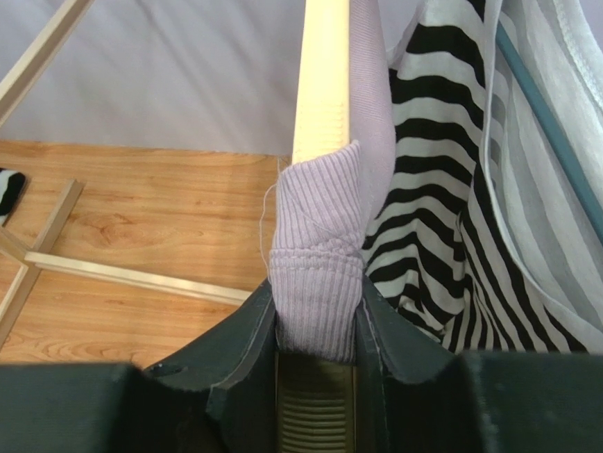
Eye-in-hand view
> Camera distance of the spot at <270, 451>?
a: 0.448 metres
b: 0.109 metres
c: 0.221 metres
b: 0.109 metres
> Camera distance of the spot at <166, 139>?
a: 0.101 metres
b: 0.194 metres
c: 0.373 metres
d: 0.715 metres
d: 0.715 metres
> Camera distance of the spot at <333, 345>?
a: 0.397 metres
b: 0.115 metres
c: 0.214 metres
b: 0.115 metres
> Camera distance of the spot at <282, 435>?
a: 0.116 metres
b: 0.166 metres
a: 0.116 metres
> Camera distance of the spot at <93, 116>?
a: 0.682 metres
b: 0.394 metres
a: 0.682 metres
